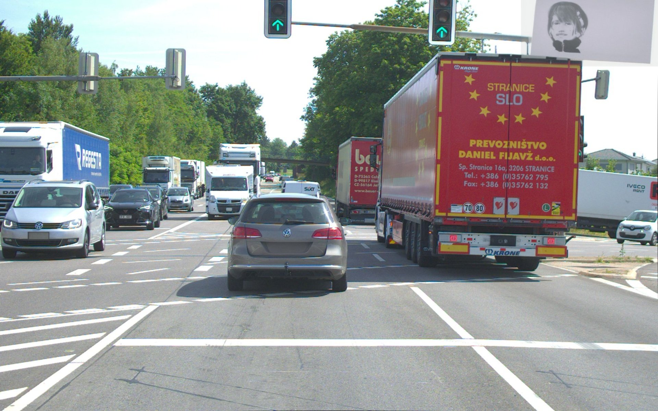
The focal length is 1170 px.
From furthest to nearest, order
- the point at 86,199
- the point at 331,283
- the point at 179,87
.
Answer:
the point at 179,87
the point at 86,199
the point at 331,283

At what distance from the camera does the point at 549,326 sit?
1353cm

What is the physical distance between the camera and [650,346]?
11.9 meters

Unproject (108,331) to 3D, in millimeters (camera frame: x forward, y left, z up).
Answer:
(12524, 2327, -1379)

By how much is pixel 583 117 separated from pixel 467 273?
3620 millimetres

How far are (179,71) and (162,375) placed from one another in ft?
96.6

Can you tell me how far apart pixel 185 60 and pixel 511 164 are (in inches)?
779

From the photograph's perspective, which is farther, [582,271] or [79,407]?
[582,271]

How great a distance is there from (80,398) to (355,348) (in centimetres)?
350

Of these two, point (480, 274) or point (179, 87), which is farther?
point (179, 87)

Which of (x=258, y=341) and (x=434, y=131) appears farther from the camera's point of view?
(x=434, y=131)

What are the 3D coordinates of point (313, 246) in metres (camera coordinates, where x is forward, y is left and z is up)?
(15.98, 0.18, -0.62)

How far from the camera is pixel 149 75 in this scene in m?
38.2

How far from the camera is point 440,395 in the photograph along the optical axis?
29.0 ft

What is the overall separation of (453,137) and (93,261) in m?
8.41

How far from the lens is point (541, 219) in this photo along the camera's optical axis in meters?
20.4

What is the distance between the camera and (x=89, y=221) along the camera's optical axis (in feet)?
83.9

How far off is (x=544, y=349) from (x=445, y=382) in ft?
7.69

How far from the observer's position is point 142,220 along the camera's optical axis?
140ft

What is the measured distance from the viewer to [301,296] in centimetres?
1668

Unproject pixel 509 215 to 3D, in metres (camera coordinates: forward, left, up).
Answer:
(20.47, -3.18, -0.25)

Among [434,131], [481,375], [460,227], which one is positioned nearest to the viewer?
[481,375]

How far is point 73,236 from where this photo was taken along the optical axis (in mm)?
25293
